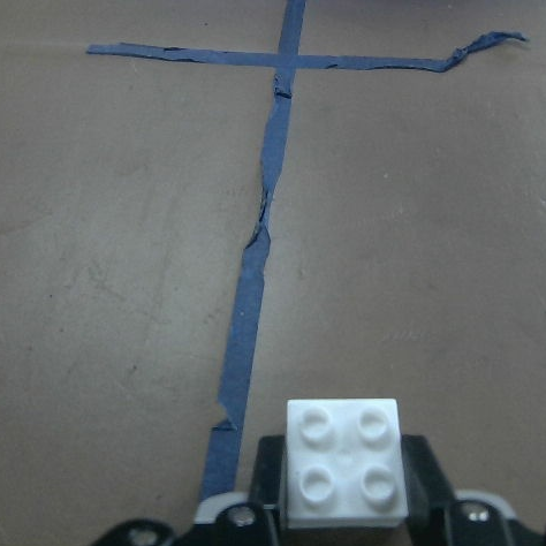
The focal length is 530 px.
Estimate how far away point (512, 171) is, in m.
0.225
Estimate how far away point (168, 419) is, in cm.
17.2
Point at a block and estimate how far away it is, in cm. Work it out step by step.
Location: (344, 463)
Edges: (345, 400), (347, 527)
Apparent span = sqrt((347 - 345)**2 + (527 - 400)**2) = 127 px
Real span ~ 3.3 cm
Distance from the camera = focal length * real span / apparent span = 530 * 3.3 / 127 = 13.8 cm
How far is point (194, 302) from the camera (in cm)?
19.4
